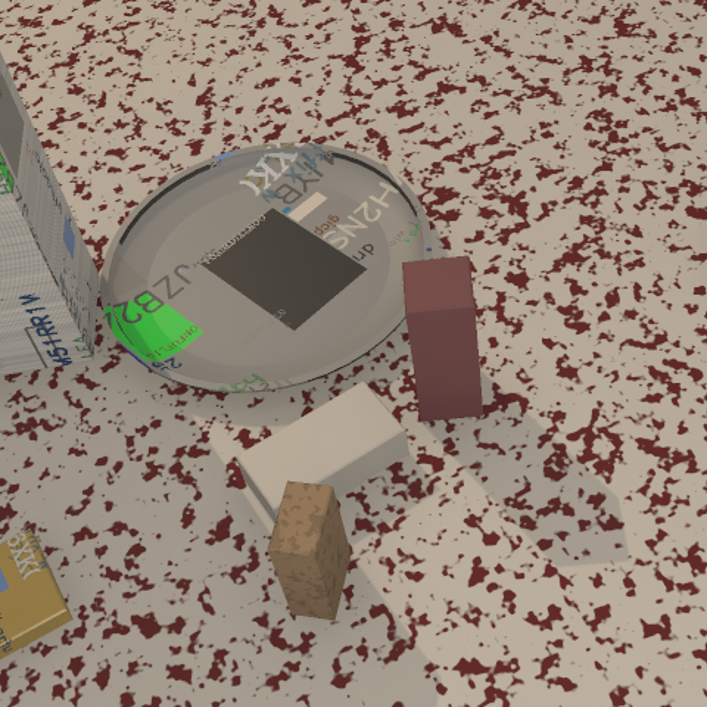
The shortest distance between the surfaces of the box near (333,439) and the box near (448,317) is 14 millimetres.
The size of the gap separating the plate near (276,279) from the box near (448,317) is 19 millimetres.
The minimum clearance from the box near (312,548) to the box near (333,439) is 14 millimetres.
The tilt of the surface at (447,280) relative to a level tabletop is 0 degrees.
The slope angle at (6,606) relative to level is 0 degrees.
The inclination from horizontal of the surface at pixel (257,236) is 0 degrees.
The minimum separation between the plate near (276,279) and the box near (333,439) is 18 millimetres.
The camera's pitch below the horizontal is 51 degrees.
